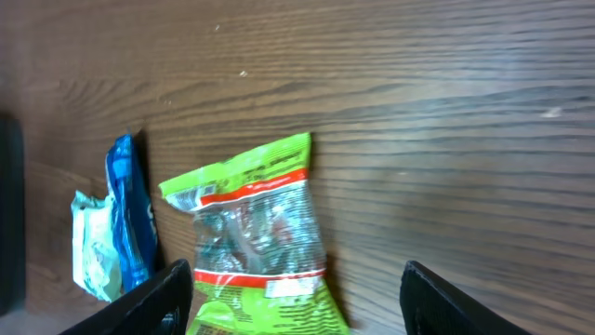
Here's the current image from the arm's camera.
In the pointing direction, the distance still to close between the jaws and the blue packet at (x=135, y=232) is 17.9 cm.
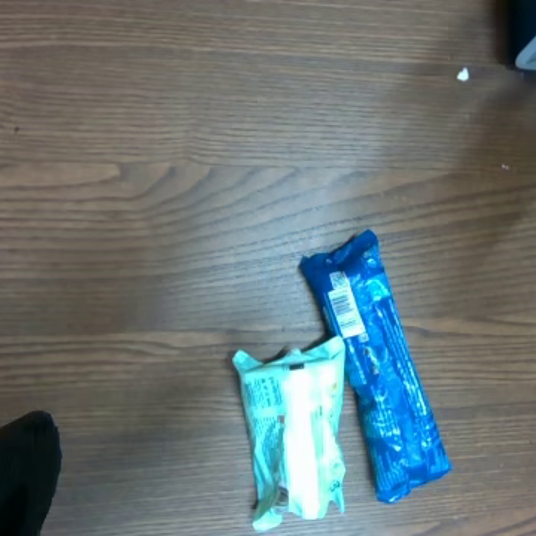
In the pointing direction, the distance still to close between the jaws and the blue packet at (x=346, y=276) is 24.3 cm.
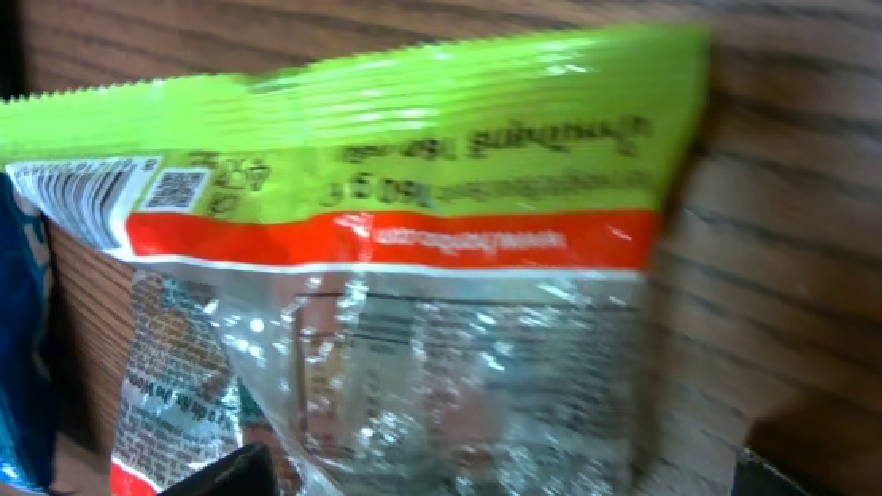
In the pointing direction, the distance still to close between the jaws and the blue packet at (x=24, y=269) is 8.4 cm.
